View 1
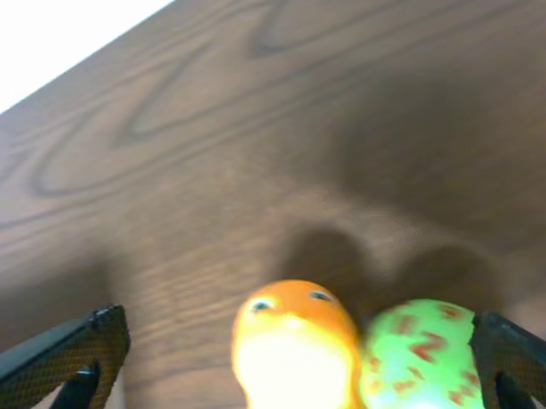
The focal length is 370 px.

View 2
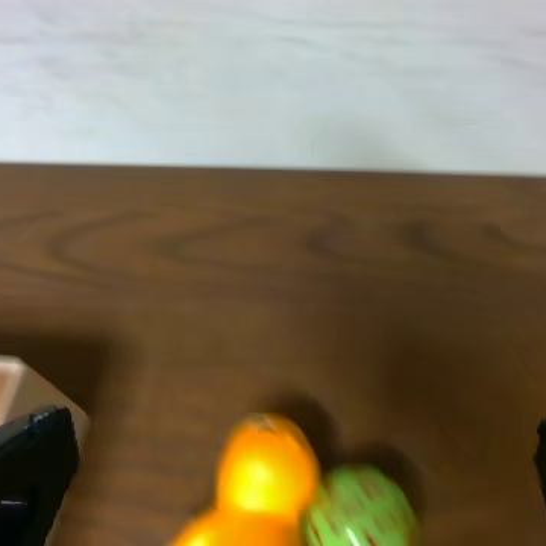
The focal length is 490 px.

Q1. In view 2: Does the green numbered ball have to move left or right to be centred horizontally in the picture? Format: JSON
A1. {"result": "left"}

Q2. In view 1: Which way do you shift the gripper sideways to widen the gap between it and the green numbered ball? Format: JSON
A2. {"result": "left"}

